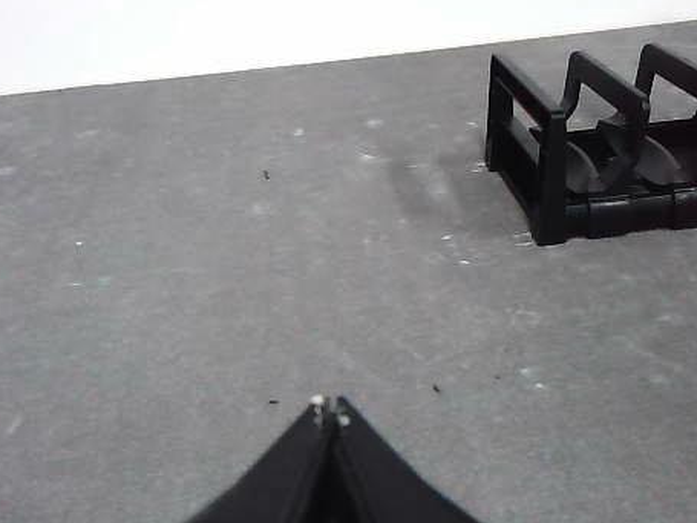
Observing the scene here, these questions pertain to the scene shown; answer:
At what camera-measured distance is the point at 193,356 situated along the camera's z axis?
1.107ft

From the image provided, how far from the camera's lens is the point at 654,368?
1.020 ft

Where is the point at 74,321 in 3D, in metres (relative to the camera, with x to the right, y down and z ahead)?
(-0.147, 0.032, 0.369)

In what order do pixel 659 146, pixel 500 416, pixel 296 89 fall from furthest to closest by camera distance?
1. pixel 296 89
2. pixel 659 146
3. pixel 500 416

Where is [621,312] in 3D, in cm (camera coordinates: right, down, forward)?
(13.4, 2.5, 34.7)

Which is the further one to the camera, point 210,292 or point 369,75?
point 369,75

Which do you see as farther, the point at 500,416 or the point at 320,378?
the point at 320,378

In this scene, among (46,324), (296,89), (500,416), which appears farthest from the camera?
(296,89)

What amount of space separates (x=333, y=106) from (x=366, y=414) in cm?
38.9

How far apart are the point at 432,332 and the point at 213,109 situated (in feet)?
1.26

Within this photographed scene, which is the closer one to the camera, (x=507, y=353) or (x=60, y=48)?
(x=507, y=353)

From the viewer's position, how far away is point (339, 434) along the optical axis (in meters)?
0.11

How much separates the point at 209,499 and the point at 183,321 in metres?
0.12

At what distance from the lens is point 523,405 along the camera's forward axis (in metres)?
0.30

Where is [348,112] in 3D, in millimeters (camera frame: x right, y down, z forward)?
(0, -130, 612)

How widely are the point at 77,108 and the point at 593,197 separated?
19.66 inches

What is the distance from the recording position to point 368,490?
0.09 m

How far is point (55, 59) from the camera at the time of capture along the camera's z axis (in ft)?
2.37

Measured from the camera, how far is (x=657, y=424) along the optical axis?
0.28 m

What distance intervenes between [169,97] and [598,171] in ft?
1.37

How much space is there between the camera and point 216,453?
0.930 feet

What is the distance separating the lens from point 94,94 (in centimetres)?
70.6

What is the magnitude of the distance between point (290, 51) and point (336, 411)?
680mm
